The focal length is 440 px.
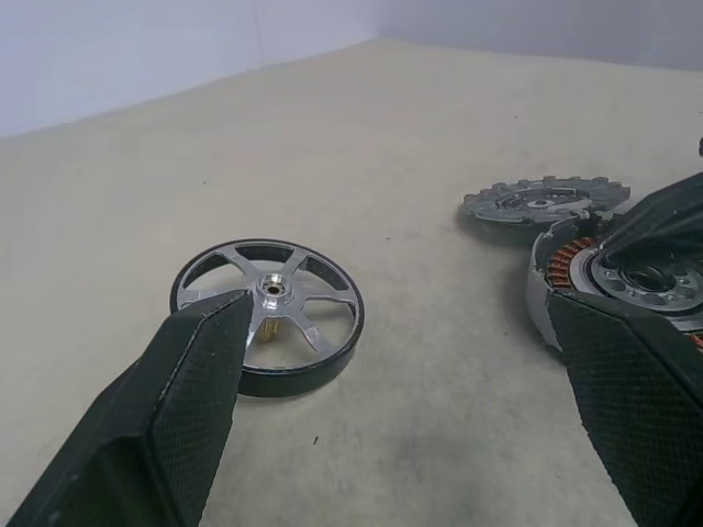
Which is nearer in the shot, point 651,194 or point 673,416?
point 673,416

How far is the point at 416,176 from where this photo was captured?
13.70 inches

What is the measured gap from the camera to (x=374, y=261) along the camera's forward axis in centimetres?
26.0

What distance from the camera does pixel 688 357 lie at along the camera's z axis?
6.4 centimetres

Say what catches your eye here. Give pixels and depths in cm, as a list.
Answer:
- lid [544, 203]: 26.6 cm

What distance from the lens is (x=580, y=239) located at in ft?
0.738

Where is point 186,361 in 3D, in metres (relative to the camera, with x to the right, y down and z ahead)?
(-0.025, 0.015, 0.066)

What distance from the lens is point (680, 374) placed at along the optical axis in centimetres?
6.1

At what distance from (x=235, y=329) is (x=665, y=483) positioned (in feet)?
0.253

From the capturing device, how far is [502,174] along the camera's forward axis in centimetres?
34.3

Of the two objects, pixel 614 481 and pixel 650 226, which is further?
pixel 650 226

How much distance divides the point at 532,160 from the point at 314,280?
0.231m

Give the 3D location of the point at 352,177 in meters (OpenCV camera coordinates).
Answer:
(-0.001, -0.071, 0.352)

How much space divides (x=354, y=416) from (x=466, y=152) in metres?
0.278

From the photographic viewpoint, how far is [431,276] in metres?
0.247

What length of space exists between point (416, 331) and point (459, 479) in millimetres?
75

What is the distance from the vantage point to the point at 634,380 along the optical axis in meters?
0.069

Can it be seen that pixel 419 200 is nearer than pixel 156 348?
No
